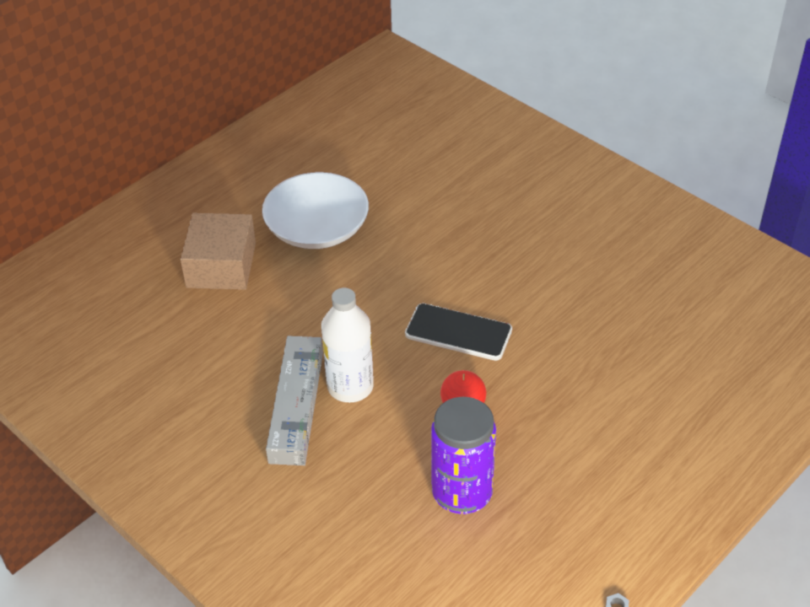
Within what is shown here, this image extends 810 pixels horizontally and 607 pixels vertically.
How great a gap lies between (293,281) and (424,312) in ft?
0.687

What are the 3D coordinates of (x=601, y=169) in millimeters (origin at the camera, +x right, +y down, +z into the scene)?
(318, -216, 2044)

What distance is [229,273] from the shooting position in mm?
1848

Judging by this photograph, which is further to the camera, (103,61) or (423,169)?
(423,169)

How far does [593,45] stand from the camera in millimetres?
3441

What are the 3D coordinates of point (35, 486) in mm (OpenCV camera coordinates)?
(-658, 325, 2244)

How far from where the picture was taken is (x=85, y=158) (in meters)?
1.938

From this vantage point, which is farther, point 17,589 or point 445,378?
point 17,589

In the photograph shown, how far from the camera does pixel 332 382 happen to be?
170.2 centimetres

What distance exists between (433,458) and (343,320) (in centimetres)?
21.6

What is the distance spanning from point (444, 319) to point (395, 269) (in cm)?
13.2

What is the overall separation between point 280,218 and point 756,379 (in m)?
0.751

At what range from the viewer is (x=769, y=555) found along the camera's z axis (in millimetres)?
2325

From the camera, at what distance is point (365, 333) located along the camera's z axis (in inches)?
64.61

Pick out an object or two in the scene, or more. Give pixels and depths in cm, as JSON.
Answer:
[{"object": "phone", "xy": [459, 331], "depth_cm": 179.5}, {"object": "box", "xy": [218, 251], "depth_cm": 184.1}]

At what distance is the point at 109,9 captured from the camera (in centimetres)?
182.6

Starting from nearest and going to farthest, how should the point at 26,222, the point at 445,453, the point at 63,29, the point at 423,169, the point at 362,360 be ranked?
the point at 445,453
the point at 362,360
the point at 63,29
the point at 26,222
the point at 423,169

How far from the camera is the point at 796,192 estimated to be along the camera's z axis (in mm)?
2162
